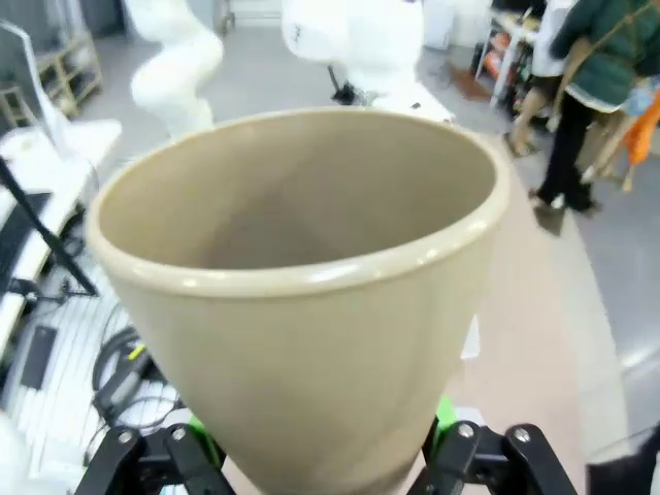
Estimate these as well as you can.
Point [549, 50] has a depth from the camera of 1.52 meters.
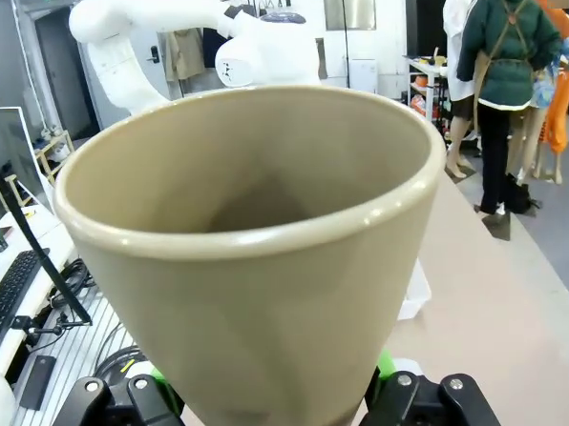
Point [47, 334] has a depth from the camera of 0.72 meters.
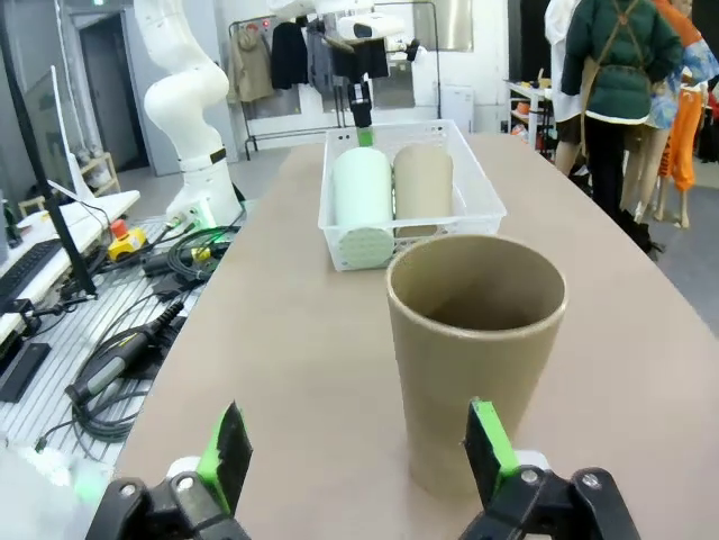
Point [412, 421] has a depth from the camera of 0.22 meters.
